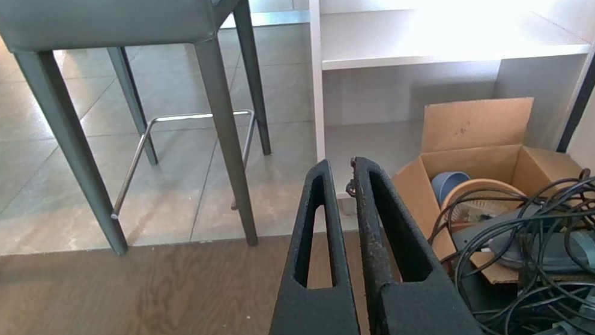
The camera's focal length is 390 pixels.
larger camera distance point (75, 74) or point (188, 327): point (75, 74)
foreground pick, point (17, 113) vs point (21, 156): point (21, 156)
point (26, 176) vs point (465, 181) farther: point (26, 176)
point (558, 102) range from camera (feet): 2.9
